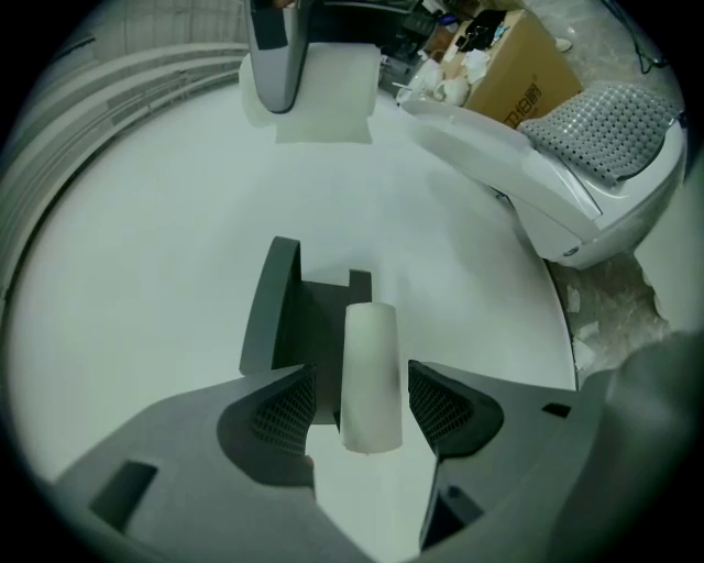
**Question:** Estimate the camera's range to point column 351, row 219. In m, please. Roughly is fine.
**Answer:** Estimated at 0.28 meters.

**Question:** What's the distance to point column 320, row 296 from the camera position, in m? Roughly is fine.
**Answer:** 0.21 meters, roughly.

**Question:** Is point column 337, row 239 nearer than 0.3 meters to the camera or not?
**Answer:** Yes.

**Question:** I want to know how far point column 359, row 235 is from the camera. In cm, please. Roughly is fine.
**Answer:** 27 centimeters or so.

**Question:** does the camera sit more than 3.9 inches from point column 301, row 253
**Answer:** Yes.

